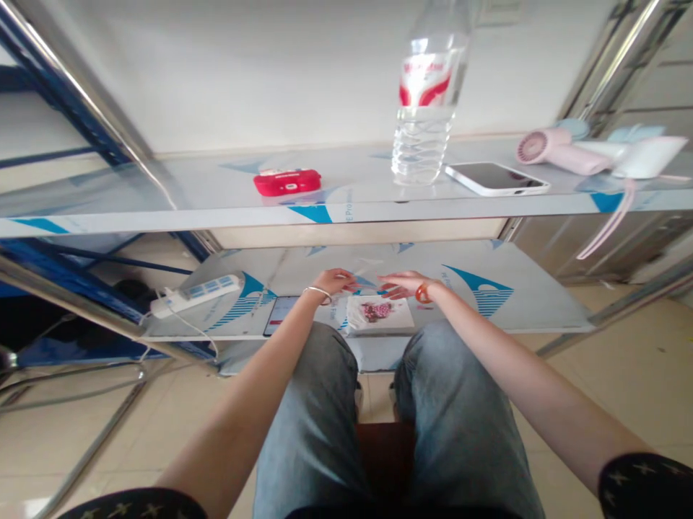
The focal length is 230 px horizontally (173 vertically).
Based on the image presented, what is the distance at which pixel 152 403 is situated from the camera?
3.054 feet

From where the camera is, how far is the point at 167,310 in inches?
25.82

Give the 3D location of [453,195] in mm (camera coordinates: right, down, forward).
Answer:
(154, -122, 324)

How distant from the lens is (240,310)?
2.216 feet

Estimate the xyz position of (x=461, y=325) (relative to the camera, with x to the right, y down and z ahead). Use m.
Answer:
(0.169, 0.129, 0.328)

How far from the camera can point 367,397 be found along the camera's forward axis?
0.85 m

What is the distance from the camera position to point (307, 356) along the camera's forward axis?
0.33 meters

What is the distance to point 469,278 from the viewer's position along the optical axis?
703mm

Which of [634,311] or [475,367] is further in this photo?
[634,311]

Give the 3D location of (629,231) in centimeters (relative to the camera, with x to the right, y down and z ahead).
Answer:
(137.8, -18.0, 106.4)

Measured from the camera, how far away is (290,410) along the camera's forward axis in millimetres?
305

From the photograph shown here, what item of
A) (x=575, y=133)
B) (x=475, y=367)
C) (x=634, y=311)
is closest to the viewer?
(x=475, y=367)

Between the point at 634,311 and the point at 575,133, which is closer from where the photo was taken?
the point at 575,133

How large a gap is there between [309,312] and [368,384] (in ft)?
2.56

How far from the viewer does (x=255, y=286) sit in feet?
2.52

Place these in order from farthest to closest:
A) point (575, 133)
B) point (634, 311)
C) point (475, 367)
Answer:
point (634, 311) > point (575, 133) > point (475, 367)

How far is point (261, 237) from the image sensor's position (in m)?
1.01

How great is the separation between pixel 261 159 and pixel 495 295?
2.496 ft

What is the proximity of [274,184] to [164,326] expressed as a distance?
0.64 metres

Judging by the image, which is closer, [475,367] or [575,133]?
[475,367]

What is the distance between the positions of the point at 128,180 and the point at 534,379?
3.380 feet

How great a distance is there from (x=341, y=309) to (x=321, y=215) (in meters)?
0.45

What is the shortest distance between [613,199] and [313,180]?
35.7 cm
